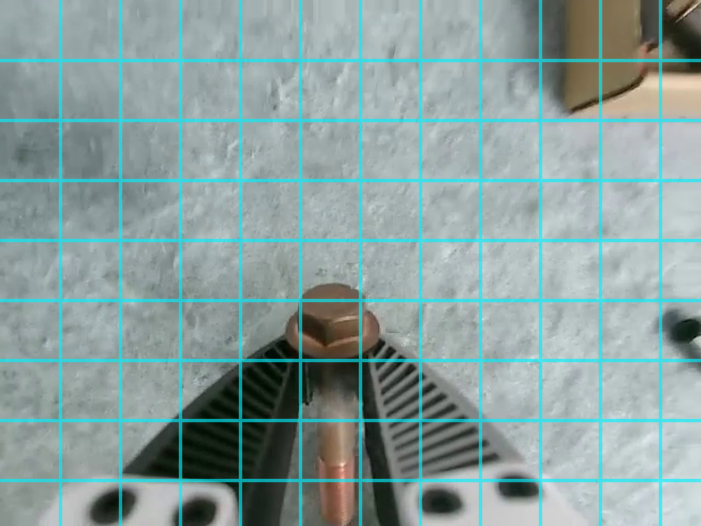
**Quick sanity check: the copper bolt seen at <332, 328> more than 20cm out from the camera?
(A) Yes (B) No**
B

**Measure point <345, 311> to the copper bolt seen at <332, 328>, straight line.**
0.5cm

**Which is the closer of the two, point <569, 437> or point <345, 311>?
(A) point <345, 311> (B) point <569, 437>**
A

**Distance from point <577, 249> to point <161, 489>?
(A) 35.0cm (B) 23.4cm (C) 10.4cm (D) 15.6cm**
B

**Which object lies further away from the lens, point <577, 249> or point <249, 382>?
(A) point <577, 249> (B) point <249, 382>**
A

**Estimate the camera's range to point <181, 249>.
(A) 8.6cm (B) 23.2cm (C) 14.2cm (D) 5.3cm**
B

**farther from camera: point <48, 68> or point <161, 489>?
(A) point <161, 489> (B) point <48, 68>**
B

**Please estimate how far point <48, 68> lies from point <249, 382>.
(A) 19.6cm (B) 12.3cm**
A

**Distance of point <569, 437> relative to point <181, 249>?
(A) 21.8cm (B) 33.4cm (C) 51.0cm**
A

